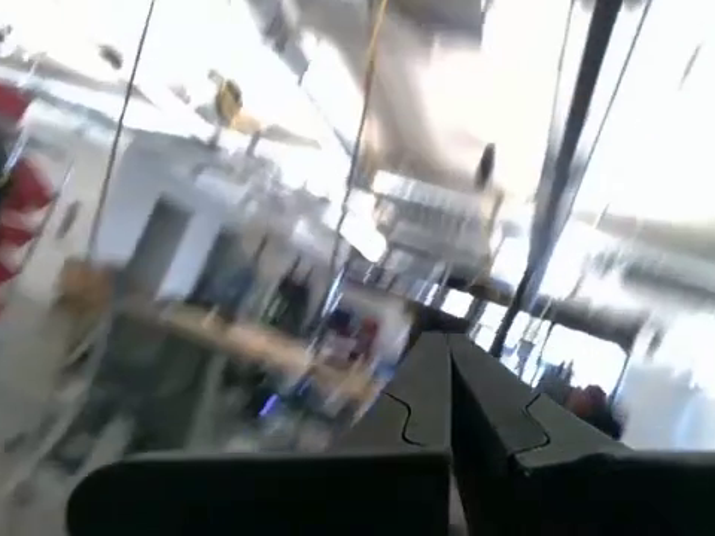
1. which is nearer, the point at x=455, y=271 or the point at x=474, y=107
point at x=474, y=107
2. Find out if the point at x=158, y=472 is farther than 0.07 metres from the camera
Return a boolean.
False
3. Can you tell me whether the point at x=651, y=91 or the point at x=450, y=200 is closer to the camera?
point at x=651, y=91
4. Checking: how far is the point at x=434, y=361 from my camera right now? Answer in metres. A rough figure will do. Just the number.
0.1
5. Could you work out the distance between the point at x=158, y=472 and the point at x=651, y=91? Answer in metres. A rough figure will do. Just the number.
3.1
